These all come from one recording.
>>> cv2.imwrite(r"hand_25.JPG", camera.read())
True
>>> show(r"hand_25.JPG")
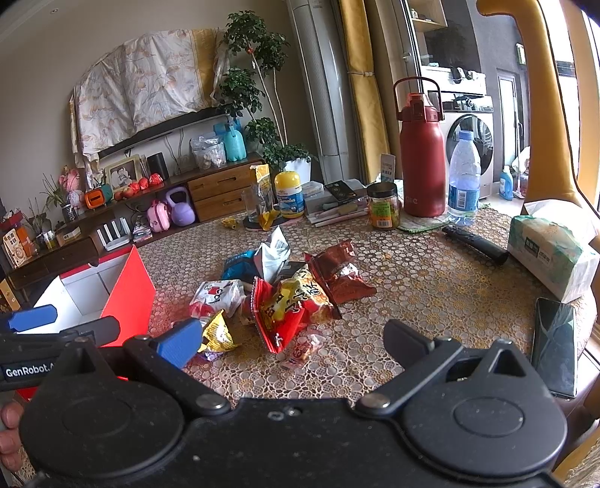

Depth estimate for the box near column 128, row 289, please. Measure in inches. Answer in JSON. {"value_in": 14}
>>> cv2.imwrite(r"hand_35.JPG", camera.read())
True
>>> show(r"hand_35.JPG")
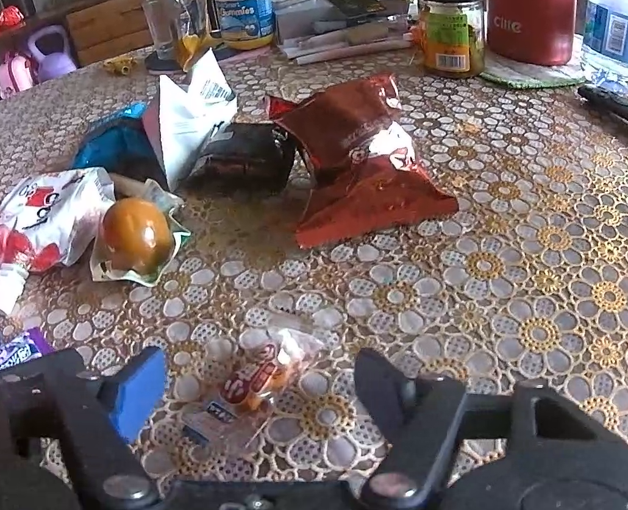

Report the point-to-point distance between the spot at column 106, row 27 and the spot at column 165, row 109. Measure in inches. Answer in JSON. {"value_in": 54}
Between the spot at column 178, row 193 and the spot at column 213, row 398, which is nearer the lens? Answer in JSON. {"value": "spot at column 213, row 398"}
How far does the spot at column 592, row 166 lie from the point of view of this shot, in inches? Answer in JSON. {"value_in": 10}
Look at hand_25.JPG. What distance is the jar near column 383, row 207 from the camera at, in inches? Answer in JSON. {"value_in": 20}
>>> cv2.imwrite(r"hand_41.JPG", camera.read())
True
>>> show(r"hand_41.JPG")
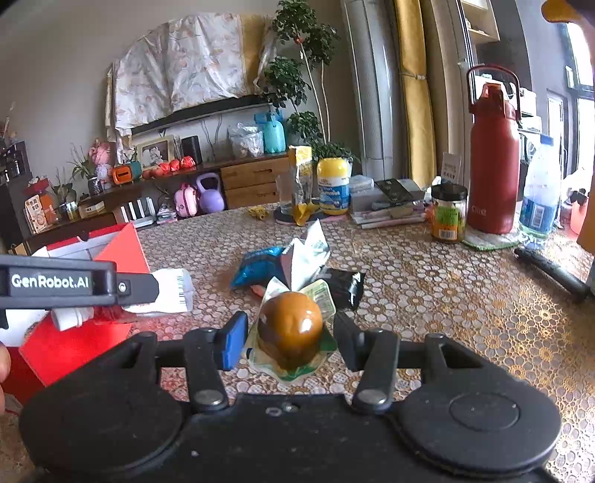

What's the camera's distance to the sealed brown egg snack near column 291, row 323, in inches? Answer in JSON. {"value_in": 5}
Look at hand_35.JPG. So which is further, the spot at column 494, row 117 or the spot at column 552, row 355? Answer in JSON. {"value": "spot at column 494, row 117"}
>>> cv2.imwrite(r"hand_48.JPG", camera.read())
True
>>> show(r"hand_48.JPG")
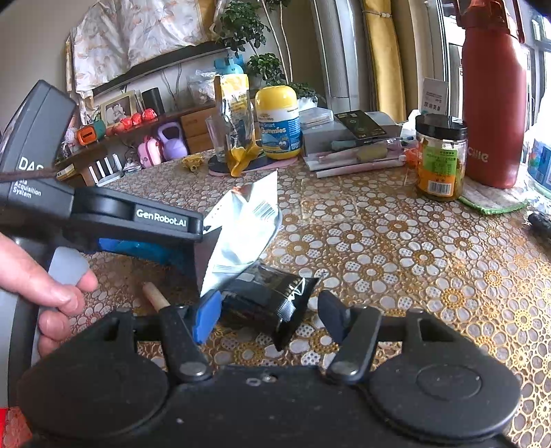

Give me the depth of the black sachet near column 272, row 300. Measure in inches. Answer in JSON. {"value_in": 5}
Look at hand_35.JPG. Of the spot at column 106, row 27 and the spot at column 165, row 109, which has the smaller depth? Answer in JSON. {"value": "spot at column 165, row 109"}
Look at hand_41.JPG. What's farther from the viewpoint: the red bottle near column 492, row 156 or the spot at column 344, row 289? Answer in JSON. {"value": "red bottle near column 492, row 156"}
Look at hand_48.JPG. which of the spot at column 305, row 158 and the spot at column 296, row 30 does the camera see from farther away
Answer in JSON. {"value": "spot at column 296, row 30"}
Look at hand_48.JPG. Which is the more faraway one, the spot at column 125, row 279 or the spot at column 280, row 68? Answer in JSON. {"value": "spot at column 280, row 68"}
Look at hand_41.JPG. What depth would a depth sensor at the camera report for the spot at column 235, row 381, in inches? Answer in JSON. {"value_in": 9}
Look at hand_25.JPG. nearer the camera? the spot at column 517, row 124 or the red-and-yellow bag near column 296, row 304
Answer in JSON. {"value": "red-and-yellow bag near column 296, row 304"}
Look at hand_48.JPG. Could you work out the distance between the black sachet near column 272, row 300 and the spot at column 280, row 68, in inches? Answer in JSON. {"value_in": 61}
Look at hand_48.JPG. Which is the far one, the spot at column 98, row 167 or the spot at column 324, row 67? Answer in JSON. {"value": "spot at column 98, row 167"}
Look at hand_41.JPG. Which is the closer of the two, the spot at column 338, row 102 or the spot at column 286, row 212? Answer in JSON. {"value": "spot at column 286, row 212"}
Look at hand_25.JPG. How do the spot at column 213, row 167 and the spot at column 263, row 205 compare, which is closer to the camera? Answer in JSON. {"value": "spot at column 263, row 205"}
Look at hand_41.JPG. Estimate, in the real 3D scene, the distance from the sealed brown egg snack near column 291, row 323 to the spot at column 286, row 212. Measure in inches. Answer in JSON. {"value_in": 18}
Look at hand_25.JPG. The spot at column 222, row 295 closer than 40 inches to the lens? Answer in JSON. {"value": true}
